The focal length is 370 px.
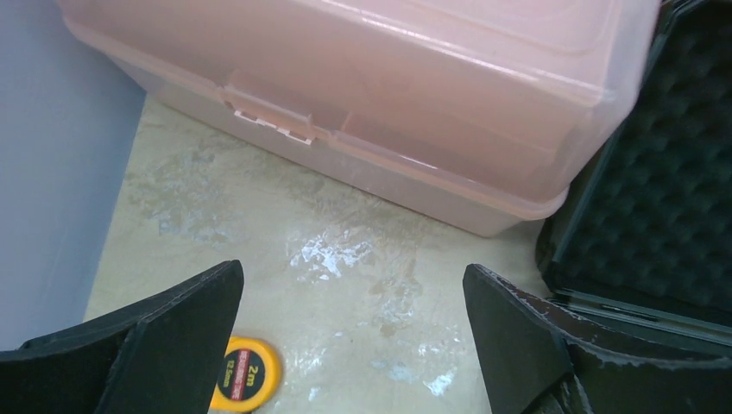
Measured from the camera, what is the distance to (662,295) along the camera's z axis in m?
0.286

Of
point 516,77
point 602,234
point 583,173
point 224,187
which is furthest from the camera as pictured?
point 224,187

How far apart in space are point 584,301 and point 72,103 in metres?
0.488

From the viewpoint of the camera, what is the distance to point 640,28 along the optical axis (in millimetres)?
178

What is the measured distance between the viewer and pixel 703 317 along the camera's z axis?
0.279 m

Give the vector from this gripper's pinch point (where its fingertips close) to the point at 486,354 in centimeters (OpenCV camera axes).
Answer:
(4.5, 2.2, -2.9)

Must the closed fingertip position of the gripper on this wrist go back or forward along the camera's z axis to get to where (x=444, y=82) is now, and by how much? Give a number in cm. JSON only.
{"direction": "forward", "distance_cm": 4.5}

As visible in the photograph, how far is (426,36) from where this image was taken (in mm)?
181

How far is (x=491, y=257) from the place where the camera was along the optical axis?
35.2 centimetres

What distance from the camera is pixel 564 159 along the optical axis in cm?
20.4

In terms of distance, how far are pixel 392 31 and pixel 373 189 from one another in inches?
7.04

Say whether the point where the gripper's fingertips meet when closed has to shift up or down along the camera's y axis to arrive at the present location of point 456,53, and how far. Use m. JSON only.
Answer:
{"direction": "up", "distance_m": 0.101}

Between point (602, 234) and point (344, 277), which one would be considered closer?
point (602, 234)

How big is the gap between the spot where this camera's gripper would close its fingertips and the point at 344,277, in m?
0.203

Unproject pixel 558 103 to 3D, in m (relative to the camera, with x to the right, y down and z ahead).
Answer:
(0.089, -0.051, 0.176)

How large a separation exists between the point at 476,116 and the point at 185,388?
0.585 ft

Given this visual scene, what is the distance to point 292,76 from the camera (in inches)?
9.28

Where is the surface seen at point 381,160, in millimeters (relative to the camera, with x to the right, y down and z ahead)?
(7, -35, 265)

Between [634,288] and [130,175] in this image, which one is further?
[130,175]

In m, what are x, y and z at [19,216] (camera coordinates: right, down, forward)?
(-0.289, 0.005, 0.301)

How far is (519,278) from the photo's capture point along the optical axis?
0.345 m

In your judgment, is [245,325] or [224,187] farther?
[224,187]

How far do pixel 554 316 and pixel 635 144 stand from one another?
217mm

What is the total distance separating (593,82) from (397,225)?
222 mm

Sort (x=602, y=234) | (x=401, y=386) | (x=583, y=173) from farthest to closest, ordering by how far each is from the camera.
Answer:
(x=401, y=386), (x=602, y=234), (x=583, y=173)

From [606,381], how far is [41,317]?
1.359 ft

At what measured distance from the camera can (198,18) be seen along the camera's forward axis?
230 mm
